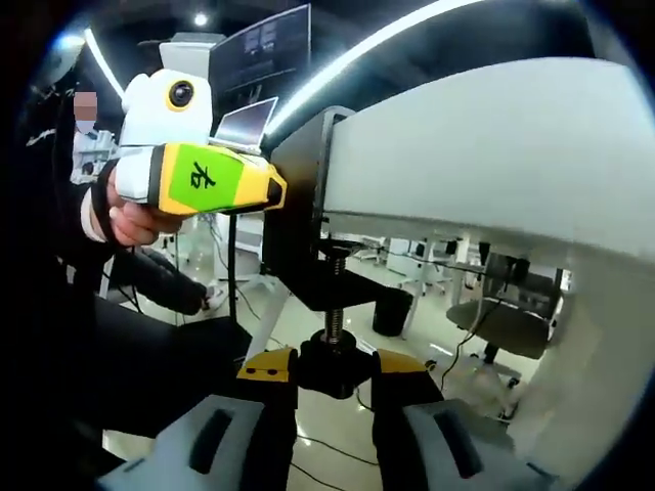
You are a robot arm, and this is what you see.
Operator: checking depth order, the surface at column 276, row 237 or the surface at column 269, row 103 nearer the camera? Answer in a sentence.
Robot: When the surface at column 276, row 237 and the surface at column 269, row 103 are compared by distance to the camera, the closer is the surface at column 276, row 237.
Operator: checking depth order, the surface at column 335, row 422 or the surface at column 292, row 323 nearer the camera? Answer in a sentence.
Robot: When the surface at column 335, row 422 and the surface at column 292, row 323 are compared by distance to the camera, the closer is the surface at column 335, row 422.
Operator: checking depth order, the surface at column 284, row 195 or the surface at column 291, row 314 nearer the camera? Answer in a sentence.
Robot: When the surface at column 284, row 195 and the surface at column 291, row 314 are compared by distance to the camera, the closer is the surface at column 284, row 195.
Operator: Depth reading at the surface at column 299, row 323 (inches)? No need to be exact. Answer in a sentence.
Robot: From the look of it, the surface at column 299, row 323 is 54 in from the camera.
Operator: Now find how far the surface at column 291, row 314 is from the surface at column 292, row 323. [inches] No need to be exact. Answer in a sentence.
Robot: The vector from the surface at column 292, row 323 to the surface at column 291, row 314 has a length of 5 in.
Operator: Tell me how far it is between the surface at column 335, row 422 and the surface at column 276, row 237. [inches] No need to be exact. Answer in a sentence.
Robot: The actual distance between the surface at column 335, row 422 and the surface at column 276, row 237 is close to 33 in.
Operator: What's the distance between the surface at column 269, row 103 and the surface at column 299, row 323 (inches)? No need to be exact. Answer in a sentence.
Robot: The distance separating the surface at column 269, row 103 and the surface at column 299, row 323 is roughly 50 in.
